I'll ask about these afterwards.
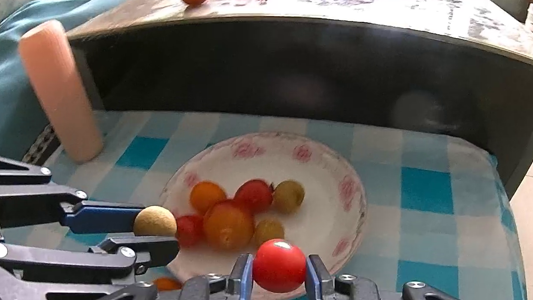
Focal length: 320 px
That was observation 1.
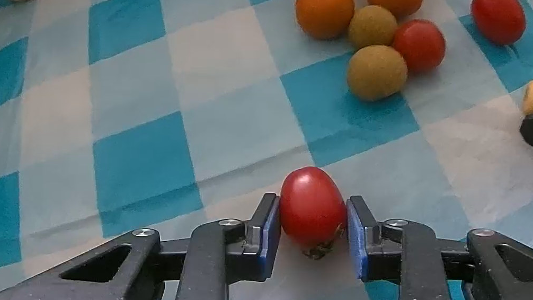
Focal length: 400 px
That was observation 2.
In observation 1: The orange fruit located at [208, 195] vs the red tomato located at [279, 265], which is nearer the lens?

red tomato

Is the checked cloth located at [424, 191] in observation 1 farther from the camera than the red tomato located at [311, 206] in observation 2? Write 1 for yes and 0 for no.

1

